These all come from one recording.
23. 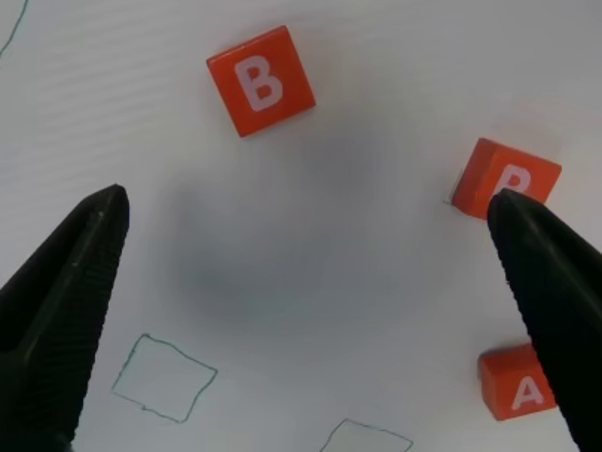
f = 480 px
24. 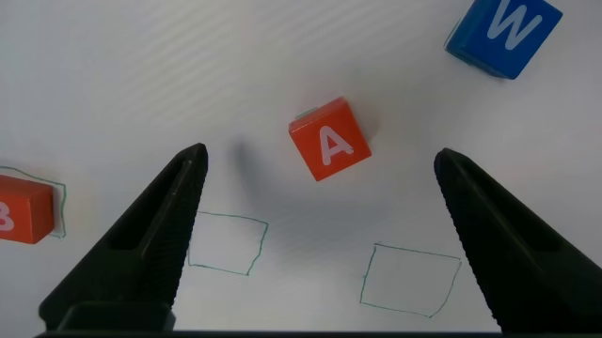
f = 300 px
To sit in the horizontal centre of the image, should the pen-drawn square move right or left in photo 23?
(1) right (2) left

(1) right

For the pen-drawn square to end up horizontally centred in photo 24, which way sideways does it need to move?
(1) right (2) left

(2) left

